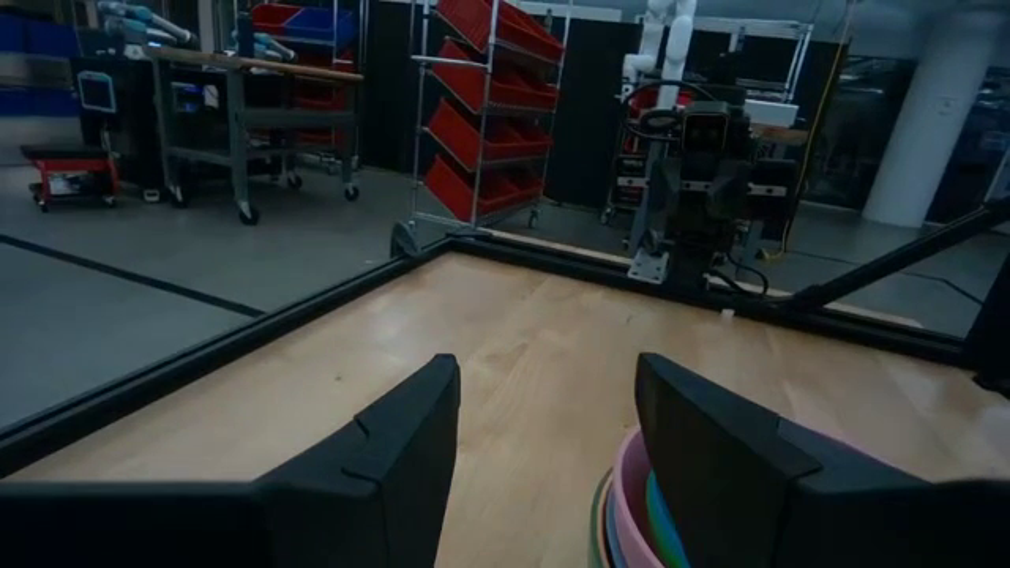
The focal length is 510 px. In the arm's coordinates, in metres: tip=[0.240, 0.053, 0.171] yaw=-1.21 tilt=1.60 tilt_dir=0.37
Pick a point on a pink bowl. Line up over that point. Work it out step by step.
Pink bowl: pixel (633, 466)
Where the gripper would land: below the picture
Error right in the picture: about 0.058 m
Error up in the picture: about 0.096 m
Picture right, in the arm's axes = (cos(yaw), sin(yaw)) = (cos(-1.21), sin(-1.21)) = (0.353, -0.936)
Picture up, in the arm's axes = (-sin(yaw), cos(yaw)) = (0.936, 0.353)
Move = error right * picture right + error up * picture up = 0.058 * (0.353, -0.936) + 0.096 * (0.936, 0.353) = (0.110, -0.020) m
New position = tip + move = (0.240, 0.053) + (0.110, -0.020) = (0.350, 0.033) m
Distance to move = sqrt(0.110^2 + (-0.020)^2) = 0.112 m
Lined up to begin with (within 0.02 m)? 0.112 >= 0.02, so no
